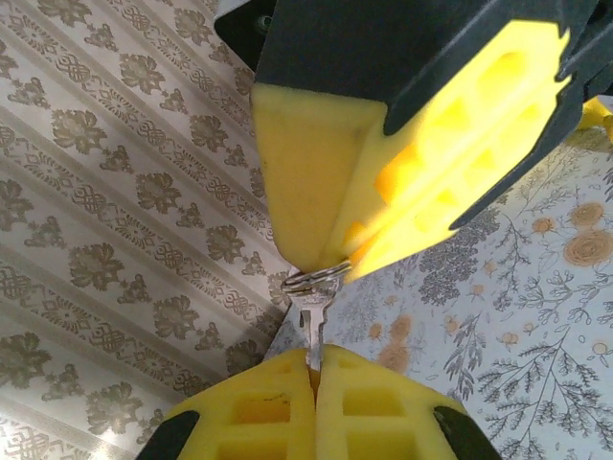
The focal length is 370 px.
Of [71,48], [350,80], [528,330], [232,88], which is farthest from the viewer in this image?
[232,88]

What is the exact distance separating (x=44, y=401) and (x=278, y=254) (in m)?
0.394

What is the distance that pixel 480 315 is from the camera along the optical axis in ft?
1.206

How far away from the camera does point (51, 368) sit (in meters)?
0.473

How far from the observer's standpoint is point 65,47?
54.2 centimetres

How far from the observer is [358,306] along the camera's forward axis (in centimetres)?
52.2

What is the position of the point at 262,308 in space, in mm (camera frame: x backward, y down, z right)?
(-652, 135, -82)

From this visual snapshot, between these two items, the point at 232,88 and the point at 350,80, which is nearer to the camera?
the point at 350,80

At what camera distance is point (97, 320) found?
511 mm

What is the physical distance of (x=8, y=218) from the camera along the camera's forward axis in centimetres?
47.4

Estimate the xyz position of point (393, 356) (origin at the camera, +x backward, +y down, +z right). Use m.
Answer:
(-0.417, 0.141, 0.093)

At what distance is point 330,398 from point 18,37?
671mm

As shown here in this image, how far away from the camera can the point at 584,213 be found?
355 millimetres

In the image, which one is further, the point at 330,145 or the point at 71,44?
the point at 71,44

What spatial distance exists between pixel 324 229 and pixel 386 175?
0.016 m

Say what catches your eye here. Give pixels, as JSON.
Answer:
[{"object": "key ring", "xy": [316, 279]}]

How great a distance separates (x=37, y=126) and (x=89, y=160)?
7.5 centimetres

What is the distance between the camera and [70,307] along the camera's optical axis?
1.627ft
